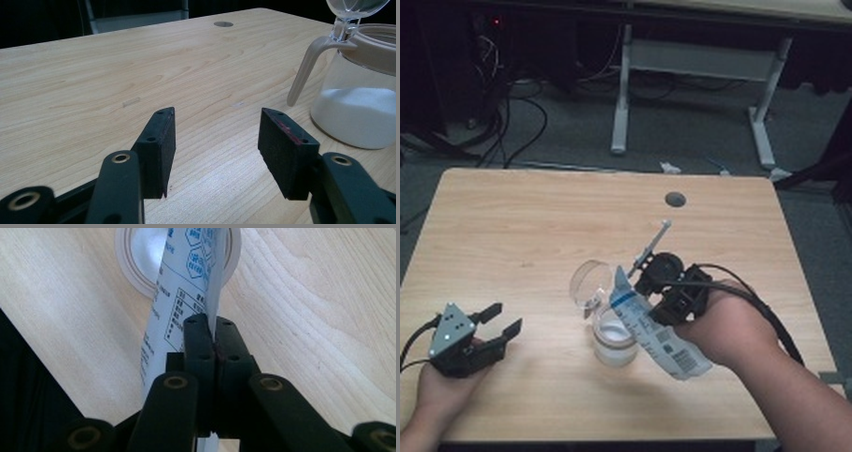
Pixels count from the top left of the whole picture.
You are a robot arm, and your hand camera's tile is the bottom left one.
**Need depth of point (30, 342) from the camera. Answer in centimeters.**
25.3 centimeters

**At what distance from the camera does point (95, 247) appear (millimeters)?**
251 millimeters

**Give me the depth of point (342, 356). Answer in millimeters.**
288 millimeters

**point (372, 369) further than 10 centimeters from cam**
yes

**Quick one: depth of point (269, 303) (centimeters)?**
27.4 centimeters

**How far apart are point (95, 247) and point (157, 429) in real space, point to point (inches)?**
9.3 inches

